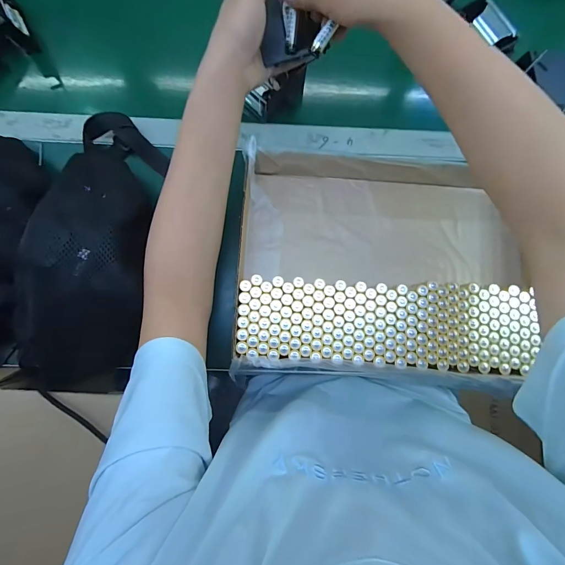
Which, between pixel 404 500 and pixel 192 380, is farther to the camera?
pixel 192 380

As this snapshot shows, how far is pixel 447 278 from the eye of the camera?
429 millimetres

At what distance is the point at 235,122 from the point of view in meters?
0.35

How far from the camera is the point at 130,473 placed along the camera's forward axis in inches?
9.07

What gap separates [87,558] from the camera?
191 mm

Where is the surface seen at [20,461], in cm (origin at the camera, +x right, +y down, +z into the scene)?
(-30.0, 20.5, 36.5)

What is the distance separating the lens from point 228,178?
0.37 m

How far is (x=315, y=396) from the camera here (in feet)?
1.40

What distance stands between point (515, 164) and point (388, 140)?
0.20 metres

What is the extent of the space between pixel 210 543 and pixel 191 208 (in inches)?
11.22

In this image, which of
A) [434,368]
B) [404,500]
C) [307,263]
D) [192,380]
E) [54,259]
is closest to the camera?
[404,500]

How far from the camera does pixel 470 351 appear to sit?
14.66 inches

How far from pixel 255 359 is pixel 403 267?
23.2cm

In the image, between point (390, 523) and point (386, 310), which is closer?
point (390, 523)

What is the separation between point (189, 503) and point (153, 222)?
264mm

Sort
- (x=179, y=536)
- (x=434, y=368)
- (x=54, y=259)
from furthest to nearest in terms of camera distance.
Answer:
(x=434, y=368) → (x=54, y=259) → (x=179, y=536)

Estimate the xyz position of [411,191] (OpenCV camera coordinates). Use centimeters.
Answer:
(17.7, -12.5, 43.9)

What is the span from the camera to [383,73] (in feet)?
1.63

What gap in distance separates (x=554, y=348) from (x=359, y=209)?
0.861 ft

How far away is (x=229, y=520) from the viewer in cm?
22.3

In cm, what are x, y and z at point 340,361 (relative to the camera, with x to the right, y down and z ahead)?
(6.5, 9.0, 36.3)

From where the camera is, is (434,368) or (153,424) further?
(434,368)

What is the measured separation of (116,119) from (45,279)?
0.742ft
